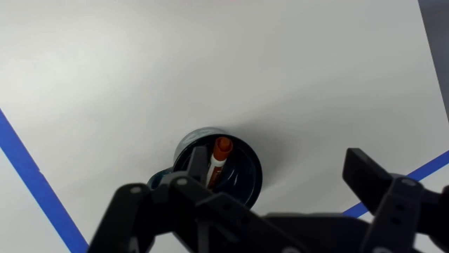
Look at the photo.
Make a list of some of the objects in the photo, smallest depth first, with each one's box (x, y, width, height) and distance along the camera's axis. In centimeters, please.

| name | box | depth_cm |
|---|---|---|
| orange marker | [206, 137, 27, 51] | 25.9 |
| dark teal mug | [148, 127, 114, 81] | 31.5 |

